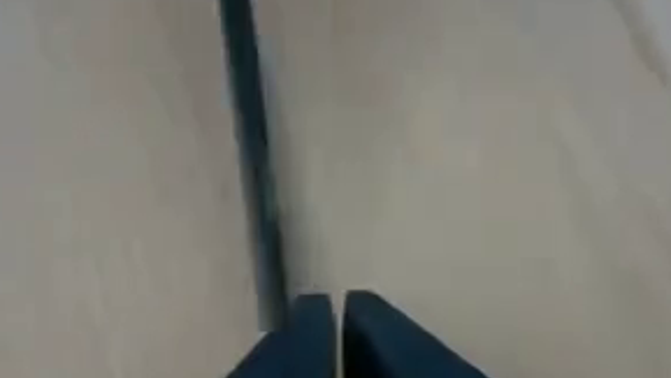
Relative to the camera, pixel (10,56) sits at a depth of 16.6 cm.
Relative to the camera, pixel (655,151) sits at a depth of 14.3 cm.
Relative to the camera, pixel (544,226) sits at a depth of 14.1 cm.
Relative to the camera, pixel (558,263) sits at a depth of 13.9 cm.
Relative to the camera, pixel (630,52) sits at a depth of 14.9 cm.
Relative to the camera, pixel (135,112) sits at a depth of 15.8 cm.
